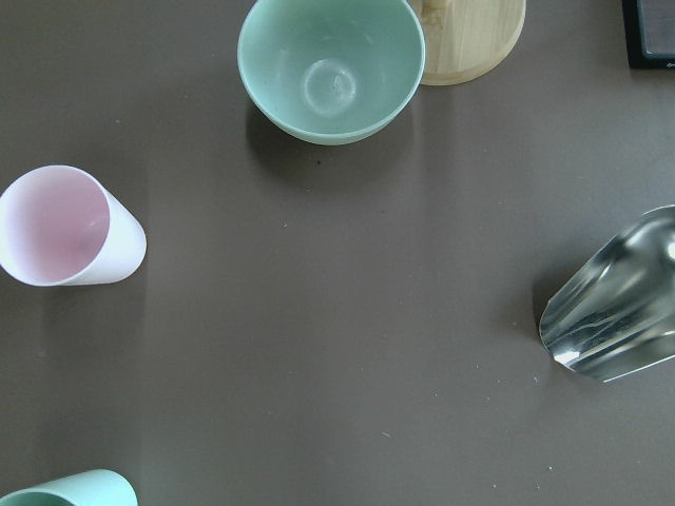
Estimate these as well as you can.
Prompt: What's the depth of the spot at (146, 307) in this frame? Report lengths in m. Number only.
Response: 0.376

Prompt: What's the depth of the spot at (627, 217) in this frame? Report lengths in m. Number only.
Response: 0.386

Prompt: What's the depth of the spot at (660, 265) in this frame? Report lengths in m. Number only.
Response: 0.349

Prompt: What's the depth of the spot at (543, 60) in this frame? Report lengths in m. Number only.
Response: 0.408

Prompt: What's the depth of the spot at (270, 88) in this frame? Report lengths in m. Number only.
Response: 0.374

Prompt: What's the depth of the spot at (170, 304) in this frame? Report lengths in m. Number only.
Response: 0.376

